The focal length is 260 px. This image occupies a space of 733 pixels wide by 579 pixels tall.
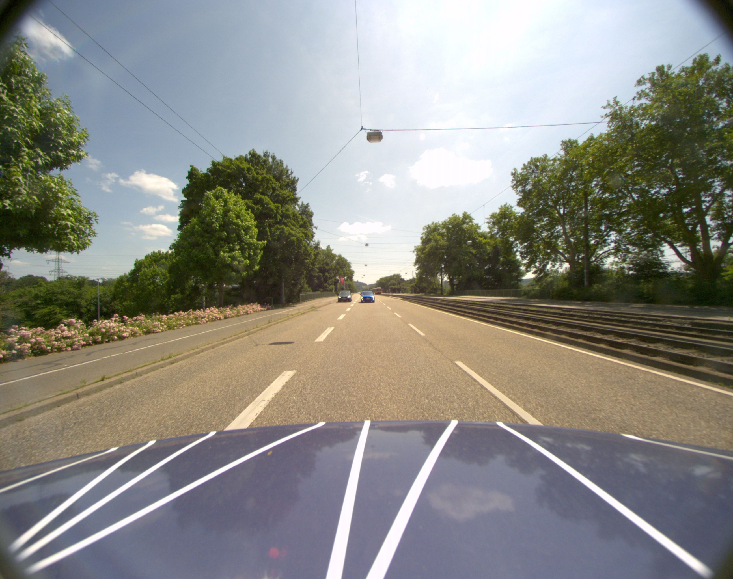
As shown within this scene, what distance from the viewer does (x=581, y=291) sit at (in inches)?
1067

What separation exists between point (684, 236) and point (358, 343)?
26.8 m

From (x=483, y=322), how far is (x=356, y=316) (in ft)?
24.1

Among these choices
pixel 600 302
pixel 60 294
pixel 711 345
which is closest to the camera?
pixel 711 345

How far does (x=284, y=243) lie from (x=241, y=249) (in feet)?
36.3

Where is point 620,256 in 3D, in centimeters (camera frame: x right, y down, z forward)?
(3004, -422, 3062)

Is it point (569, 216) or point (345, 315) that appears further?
point (569, 216)

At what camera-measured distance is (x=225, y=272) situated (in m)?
15.3

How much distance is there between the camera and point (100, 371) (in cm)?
550

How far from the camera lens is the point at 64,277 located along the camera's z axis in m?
42.9

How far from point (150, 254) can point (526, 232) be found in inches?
1959

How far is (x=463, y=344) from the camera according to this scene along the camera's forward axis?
809 cm

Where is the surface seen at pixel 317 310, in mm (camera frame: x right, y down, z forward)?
(-4259, 1570, 21869)

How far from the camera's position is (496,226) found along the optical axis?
1307 inches

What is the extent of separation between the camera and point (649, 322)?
35.5 ft

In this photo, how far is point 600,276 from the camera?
88.9 ft

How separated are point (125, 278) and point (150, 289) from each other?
15.1ft

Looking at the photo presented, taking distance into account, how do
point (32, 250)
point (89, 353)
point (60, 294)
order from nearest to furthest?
point (32, 250) → point (89, 353) → point (60, 294)

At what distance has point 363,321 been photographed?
44.5 ft

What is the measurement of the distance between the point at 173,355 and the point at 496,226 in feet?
117

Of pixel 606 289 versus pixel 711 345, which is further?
pixel 606 289

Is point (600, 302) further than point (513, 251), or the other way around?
point (513, 251)

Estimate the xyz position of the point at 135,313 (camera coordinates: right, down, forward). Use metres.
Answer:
(-32.09, 2.93, 35.58)
